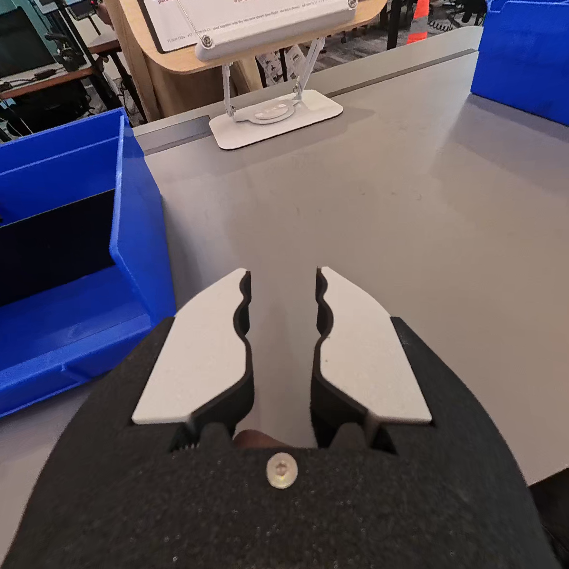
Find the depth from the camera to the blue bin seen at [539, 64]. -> Its depth is about 0.320 meters.
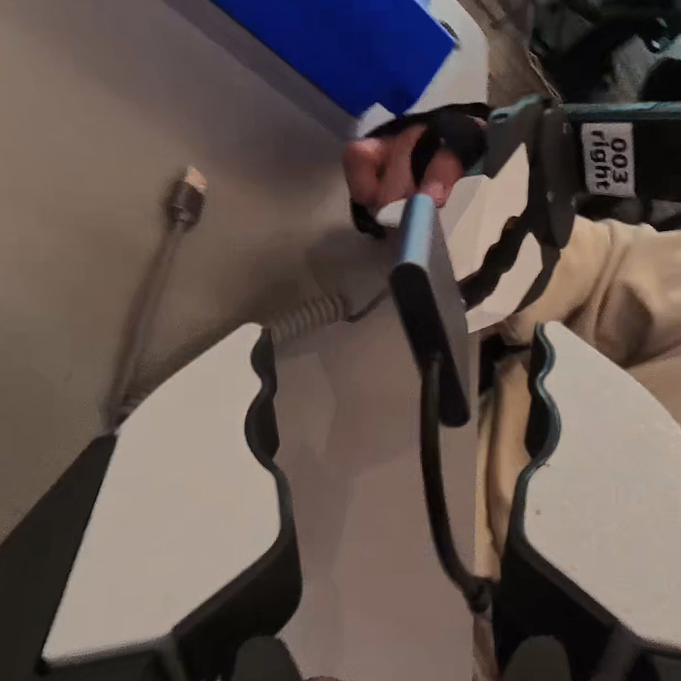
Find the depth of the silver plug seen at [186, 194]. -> Its depth is about 0.293 meters.
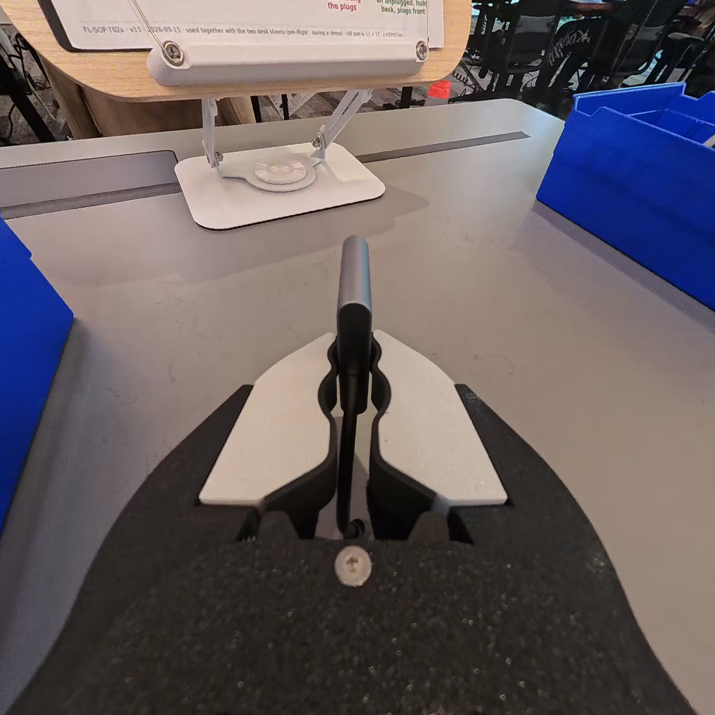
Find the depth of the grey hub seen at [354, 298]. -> Its depth is about 0.093 meters.
